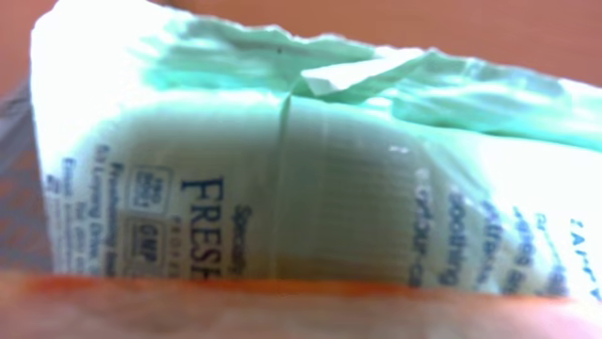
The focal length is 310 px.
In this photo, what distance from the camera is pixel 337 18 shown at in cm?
51.9
